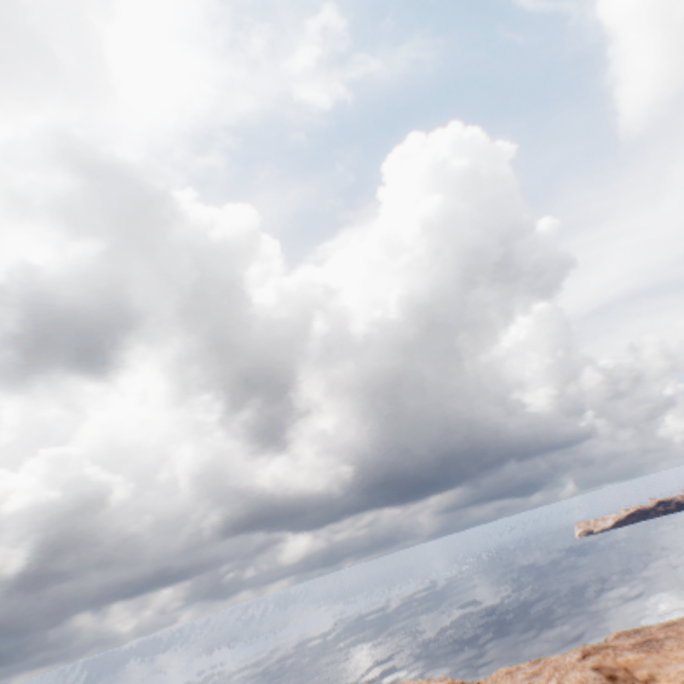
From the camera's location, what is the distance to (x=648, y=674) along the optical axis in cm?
3420

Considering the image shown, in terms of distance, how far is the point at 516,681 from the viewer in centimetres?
3876

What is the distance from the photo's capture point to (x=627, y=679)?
1337 inches

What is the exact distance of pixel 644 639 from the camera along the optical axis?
135 ft

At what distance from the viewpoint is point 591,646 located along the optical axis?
1559 inches
